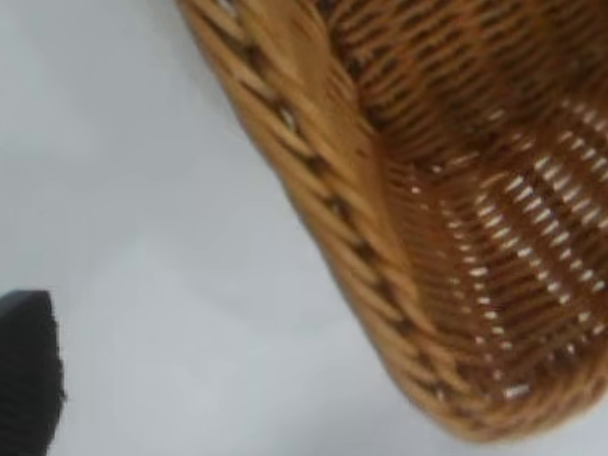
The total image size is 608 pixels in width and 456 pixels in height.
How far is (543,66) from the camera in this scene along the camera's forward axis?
0.261 m

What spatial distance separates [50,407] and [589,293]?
15.0cm

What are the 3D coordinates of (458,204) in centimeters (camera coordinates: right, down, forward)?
(4.8, -0.7, 25.9)

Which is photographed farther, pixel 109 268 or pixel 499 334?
pixel 109 268

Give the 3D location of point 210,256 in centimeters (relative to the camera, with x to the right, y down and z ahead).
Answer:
(-2.9, 0.9, 26.5)

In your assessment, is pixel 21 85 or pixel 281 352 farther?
pixel 281 352

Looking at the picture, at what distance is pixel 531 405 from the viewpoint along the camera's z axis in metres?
0.209

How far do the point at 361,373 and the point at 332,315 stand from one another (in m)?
0.030

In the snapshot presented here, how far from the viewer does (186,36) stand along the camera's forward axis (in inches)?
9.25

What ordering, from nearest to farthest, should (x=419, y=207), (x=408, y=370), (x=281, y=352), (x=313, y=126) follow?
(x=313, y=126)
(x=408, y=370)
(x=419, y=207)
(x=281, y=352)

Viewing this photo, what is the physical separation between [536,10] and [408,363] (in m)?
0.125

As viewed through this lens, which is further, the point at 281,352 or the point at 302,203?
the point at 281,352

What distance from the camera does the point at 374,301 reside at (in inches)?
7.24

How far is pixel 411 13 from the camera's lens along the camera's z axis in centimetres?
24.2

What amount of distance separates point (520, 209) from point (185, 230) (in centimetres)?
10.3

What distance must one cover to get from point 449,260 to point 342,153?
82 mm

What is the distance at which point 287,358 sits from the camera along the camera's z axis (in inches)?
11.50

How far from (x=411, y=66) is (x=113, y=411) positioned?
149 millimetres

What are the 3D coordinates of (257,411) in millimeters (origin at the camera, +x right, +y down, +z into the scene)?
(-16, 64, 301)

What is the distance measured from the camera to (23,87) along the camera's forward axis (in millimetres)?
229

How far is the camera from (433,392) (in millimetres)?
198

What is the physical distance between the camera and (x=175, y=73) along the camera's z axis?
238mm

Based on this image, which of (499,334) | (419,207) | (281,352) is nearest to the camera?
(499,334)
